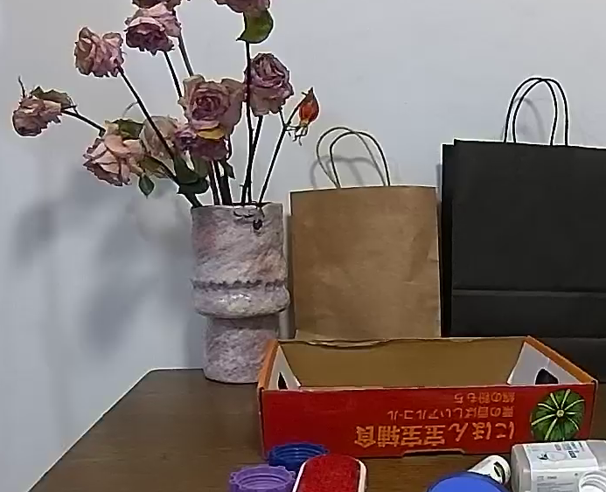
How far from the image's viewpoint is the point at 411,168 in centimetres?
94.1

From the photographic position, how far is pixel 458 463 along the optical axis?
561 mm

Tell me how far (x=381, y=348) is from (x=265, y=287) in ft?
0.56

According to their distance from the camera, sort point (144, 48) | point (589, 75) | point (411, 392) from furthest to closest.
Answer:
point (589, 75) → point (144, 48) → point (411, 392)

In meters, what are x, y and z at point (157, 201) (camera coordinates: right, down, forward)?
(-0.218, -0.071, 0.969)

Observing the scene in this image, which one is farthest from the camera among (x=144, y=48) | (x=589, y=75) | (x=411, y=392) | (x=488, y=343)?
(x=589, y=75)

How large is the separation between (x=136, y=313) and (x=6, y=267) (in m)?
0.24

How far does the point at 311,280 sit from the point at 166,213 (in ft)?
0.81

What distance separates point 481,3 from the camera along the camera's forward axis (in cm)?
91.6

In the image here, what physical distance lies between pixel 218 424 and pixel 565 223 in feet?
1.69

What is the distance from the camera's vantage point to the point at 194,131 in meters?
0.75

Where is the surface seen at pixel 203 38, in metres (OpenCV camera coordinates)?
(-0.150, -0.317, 0.948)

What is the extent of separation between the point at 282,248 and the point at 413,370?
0.24 metres

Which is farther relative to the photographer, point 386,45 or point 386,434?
point 386,45

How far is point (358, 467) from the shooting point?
498 mm

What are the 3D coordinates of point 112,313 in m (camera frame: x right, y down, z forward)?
(-0.298, 0.098, 0.985)

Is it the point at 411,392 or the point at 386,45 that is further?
the point at 386,45

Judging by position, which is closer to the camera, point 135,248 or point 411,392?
point 411,392

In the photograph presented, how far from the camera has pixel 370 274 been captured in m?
0.88

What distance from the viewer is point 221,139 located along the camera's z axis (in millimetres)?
761

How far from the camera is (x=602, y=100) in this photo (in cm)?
91.5

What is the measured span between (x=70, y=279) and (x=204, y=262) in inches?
10.76

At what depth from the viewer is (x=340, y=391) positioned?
57.7 cm
